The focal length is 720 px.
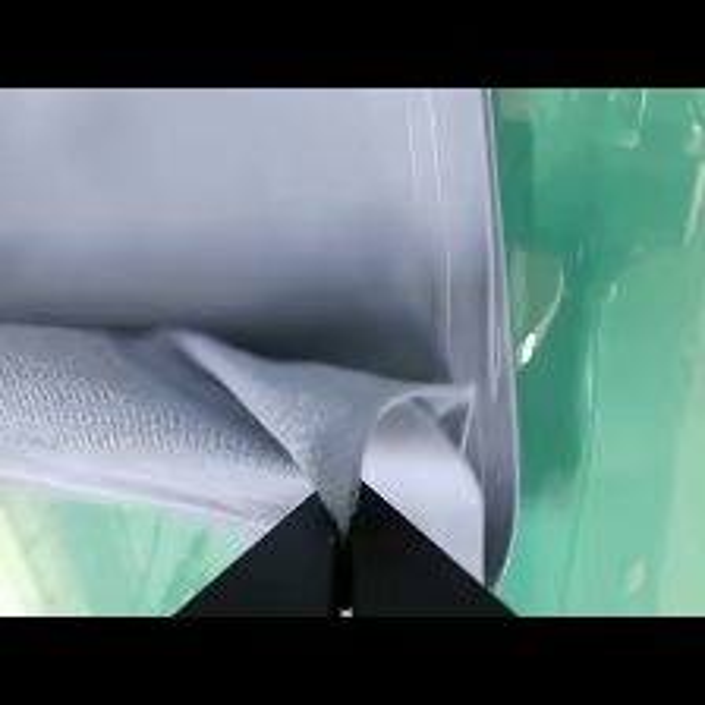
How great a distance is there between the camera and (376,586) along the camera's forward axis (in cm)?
11.8

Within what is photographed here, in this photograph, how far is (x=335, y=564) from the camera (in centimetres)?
12.5

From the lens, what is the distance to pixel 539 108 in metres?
0.181

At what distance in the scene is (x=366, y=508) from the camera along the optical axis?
0.148m

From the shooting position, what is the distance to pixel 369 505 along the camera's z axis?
150 millimetres

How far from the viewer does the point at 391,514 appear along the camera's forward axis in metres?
0.144

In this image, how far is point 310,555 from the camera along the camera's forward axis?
0.123 metres
